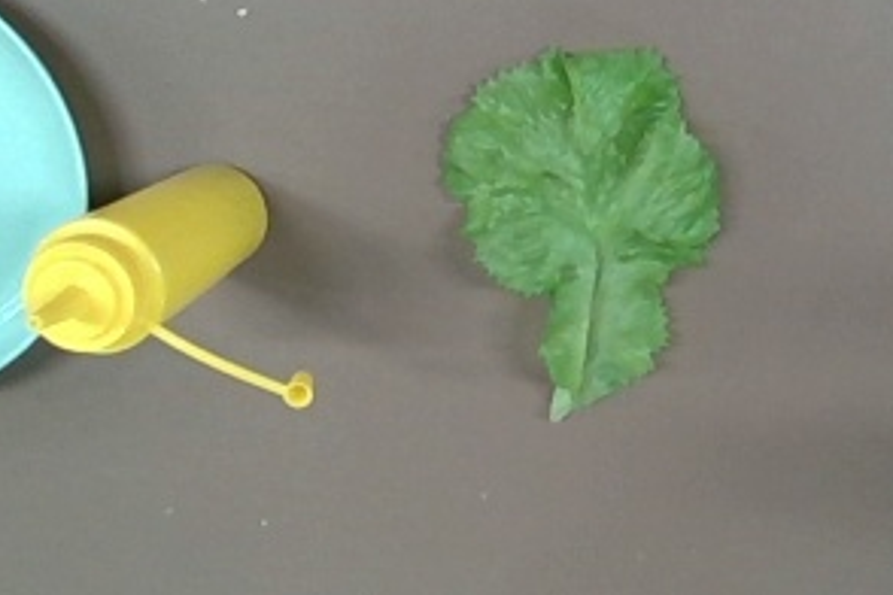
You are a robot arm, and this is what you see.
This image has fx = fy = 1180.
Is the crinkly green lettuce leaf to the right of the yellow squeeze bottle or to the left of it, in the image?
right
Is the width of the crinkly green lettuce leaf smaller than 60mm?
no
